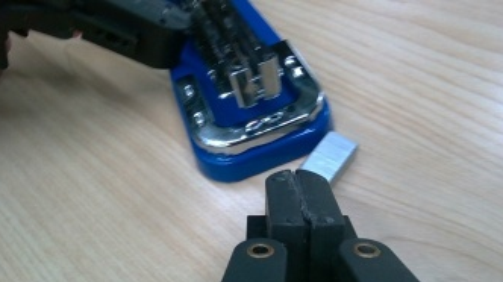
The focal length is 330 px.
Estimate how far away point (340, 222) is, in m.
0.073
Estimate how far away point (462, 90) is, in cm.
13.9
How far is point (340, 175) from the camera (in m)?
0.122
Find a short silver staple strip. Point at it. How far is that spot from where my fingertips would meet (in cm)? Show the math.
Where the fingertips would meet: pixel (293, 200), depth ≈ 11.2 cm
Short silver staple strip: pixel (331, 158), depth ≈ 12.1 cm
Ahead = object depth - fingertip depth = 12.1 - 11.2 = 0.9 cm
Right of the fingertips ≈ 1.5 cm
Down from the fingertips ≈ -1.5 cm
Distance = √(ahead² + right² + down²) = √(0.9² + 1.5² + (-1.5)²) = 2.3 cm
